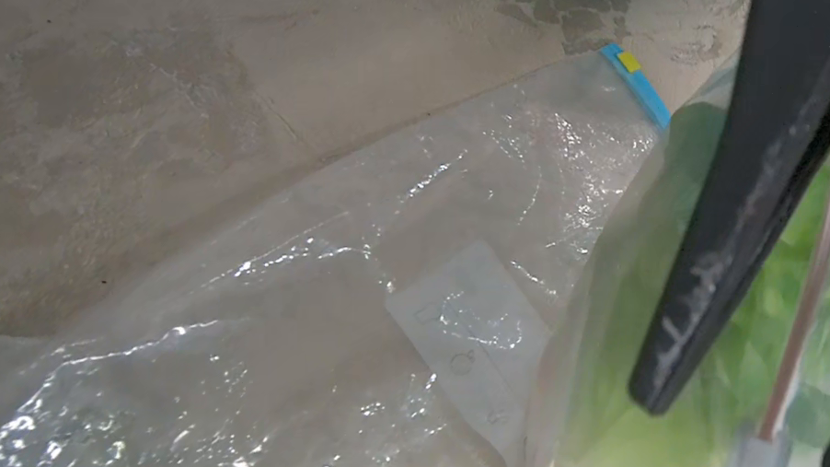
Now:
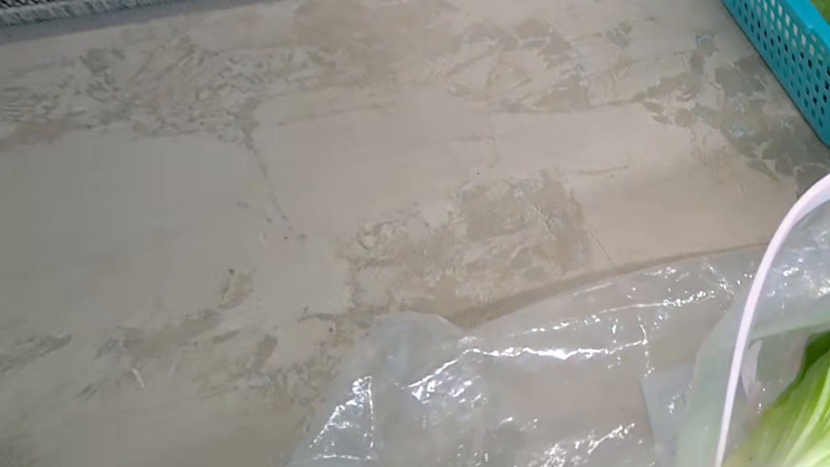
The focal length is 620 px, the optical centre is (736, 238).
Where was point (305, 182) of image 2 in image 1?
out of view
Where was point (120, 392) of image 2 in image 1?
out of view
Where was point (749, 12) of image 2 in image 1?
out of view
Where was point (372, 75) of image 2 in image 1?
out of view
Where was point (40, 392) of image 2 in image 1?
out of view
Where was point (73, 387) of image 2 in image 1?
out of view
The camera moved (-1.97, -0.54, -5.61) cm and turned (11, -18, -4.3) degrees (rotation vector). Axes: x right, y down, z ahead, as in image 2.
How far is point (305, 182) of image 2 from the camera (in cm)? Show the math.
Match in image 1: out of view, so can't triangulate
Depth ≈ 38.6 cm
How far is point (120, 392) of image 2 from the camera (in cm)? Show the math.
Match in image 1: out of view, so can't triangulate
Depth ≈ 30.7 cm
